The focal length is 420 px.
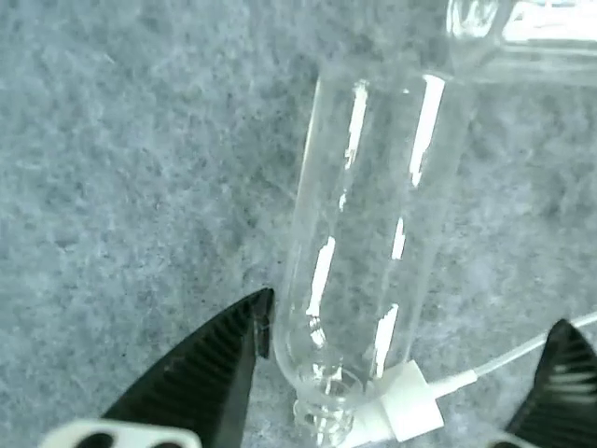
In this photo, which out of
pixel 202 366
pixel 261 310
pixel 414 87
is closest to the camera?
pixel 202 366

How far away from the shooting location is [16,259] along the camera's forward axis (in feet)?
0.440

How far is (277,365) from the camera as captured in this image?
15.1 cm

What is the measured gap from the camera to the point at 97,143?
5.05 inches

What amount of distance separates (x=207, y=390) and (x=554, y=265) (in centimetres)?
12.8

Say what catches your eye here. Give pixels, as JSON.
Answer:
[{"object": "clear bottle", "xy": [364, 234]}]

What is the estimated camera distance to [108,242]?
135 millimetres

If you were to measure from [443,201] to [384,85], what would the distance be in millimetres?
43

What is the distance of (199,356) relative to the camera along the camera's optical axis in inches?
3.79

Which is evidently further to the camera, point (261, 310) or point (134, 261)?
point (134, 261)

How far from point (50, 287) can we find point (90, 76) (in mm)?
68

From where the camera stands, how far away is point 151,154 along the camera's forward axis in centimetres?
13.1

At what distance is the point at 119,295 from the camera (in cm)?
14.0

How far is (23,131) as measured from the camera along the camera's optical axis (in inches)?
4.93

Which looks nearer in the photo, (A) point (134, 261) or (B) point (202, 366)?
(B) point (202, 366)

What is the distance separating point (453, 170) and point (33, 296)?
14.5cm

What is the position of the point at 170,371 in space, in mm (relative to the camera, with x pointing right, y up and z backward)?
(-30, -32, -90)

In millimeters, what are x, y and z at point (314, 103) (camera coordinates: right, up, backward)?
(2, 38, -133)
